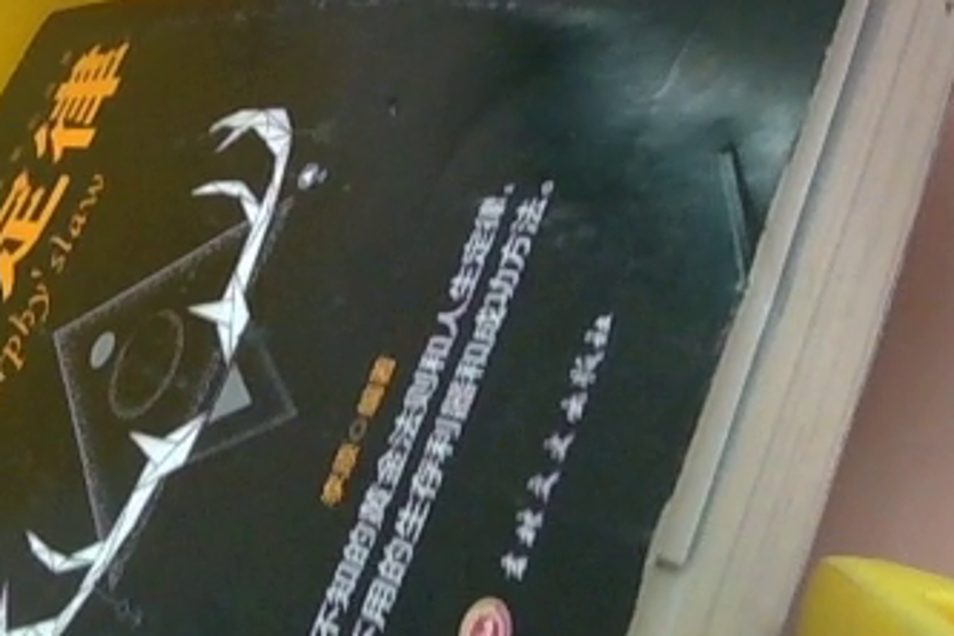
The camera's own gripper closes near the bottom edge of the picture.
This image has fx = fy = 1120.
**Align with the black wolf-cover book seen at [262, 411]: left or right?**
left

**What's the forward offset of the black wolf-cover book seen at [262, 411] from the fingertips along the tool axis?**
5 cm

